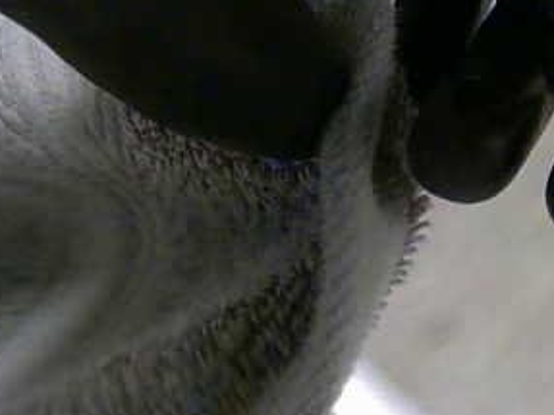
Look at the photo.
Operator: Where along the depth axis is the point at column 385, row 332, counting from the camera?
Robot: 634 mm
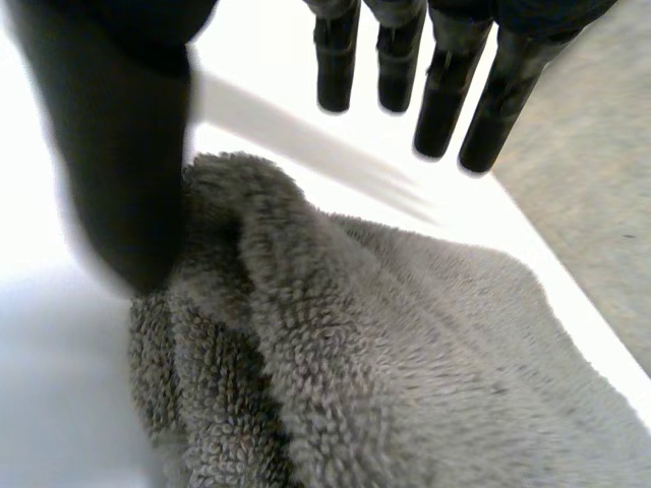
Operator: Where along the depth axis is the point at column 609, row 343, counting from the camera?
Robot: 525 mm
